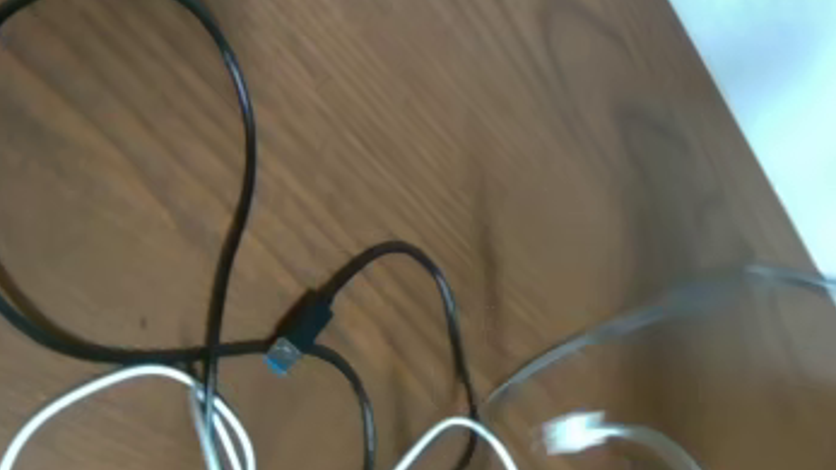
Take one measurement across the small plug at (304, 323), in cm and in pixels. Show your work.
Real span ≈ 4.2 cm
Endpoints: (272, 367), (324, 297)
Apparent span = √((324 - 272)² + (367 - 297)²) = 87 px
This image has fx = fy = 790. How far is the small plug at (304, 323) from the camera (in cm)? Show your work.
Depth = focal length · real span / apparent span = 790 · 4.2 / 87 = 38.1 cm
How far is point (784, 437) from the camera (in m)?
0.794
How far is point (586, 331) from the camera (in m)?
0.538
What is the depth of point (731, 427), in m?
0.708
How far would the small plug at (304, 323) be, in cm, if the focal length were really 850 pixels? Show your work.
Depth = focal length · real span / apparent span = 850 · 4.2 / 87 = 41.0 cm
